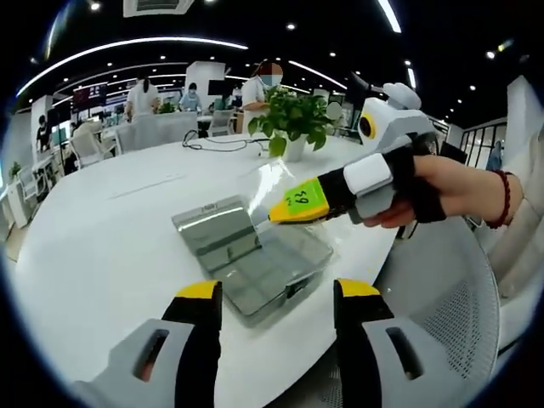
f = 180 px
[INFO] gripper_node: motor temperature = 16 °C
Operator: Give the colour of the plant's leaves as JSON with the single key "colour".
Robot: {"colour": "green"}
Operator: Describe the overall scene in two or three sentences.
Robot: A wide-angle view shows a white table in a busy indoor workspace with a dark ceiling and bright strip lights. On the table are an open, see-through grey container and a leafy plant, and a hand at the right holds a gripper device over the container. Several people and chairs are visible in the background.
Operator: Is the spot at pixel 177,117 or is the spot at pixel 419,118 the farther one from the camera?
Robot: The spot at pixel 177,117
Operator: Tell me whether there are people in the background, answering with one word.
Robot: Yes
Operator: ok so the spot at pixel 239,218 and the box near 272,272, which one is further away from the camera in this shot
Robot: The spot at pixel 239,218
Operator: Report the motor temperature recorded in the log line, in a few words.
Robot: 16 °C
